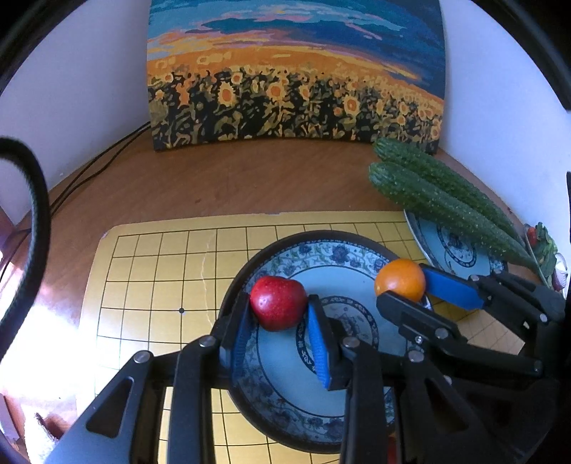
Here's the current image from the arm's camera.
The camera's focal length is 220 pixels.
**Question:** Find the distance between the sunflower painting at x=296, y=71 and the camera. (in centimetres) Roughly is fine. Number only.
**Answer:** 22

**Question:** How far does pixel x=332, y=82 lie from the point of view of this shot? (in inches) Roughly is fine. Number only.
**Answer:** 9

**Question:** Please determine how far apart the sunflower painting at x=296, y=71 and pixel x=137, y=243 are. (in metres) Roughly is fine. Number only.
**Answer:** 0.27

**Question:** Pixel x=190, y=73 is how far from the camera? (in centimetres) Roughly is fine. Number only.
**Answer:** 19

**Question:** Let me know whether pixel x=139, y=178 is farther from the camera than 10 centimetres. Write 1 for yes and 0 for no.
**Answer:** 1

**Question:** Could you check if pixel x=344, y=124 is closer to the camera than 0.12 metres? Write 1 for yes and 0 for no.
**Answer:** 0

